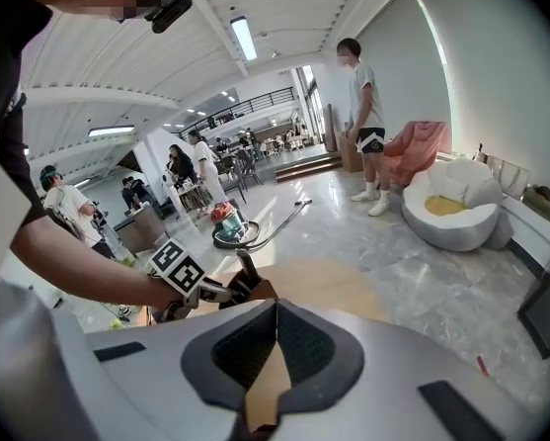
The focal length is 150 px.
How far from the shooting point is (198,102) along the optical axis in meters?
2.940

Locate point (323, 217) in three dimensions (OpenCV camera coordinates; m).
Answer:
(0.550, -0.040, 1.651)

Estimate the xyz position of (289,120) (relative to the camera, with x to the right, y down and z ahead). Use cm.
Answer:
(46.4, -316.9, 421.6)

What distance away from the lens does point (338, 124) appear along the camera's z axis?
3.379 metres

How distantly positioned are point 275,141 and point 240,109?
145.4 centimetres

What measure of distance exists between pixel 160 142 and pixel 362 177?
18.472ft

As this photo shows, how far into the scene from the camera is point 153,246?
6.873 feet

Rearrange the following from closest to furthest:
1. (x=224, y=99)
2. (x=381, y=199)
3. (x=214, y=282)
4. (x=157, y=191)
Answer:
(x=214, y=282)
(x=381, y=199)
(x=224, y=99)
(x=157, y=191)

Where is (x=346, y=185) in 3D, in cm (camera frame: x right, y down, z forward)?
(114.0, -56.8, 224.0)

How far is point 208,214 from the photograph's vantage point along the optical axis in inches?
121.05

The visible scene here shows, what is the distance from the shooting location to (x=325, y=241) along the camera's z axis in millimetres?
1295

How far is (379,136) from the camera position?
3.484ft

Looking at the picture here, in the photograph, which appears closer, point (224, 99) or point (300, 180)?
point (300, 180)

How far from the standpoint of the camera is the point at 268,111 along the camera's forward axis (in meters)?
3.941

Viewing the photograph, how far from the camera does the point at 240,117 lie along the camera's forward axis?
3.981 m

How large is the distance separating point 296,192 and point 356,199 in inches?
42.88

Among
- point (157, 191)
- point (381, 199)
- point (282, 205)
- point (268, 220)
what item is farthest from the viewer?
point (157, 191)

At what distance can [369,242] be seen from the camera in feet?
3.645

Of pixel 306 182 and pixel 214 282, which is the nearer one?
pixel 214 282

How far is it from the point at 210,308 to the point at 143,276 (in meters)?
0.350

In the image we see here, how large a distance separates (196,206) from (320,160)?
3.069 meters

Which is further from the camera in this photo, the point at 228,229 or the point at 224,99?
the point at 224,99

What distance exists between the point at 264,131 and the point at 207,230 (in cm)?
372.0
